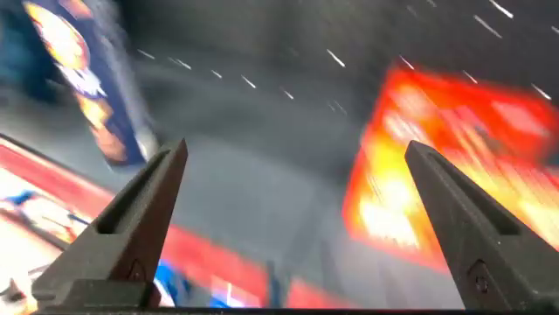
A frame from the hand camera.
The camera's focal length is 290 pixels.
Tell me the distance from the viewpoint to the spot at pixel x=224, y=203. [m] 0.33m.
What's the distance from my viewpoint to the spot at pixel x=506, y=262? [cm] 7cm.
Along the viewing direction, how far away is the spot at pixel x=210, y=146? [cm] Its depth is about 39cm.
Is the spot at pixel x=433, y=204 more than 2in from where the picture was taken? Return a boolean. true
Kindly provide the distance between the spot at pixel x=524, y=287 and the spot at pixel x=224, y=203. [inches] About 11in apart.
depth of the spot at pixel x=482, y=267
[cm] Close to 7cm.
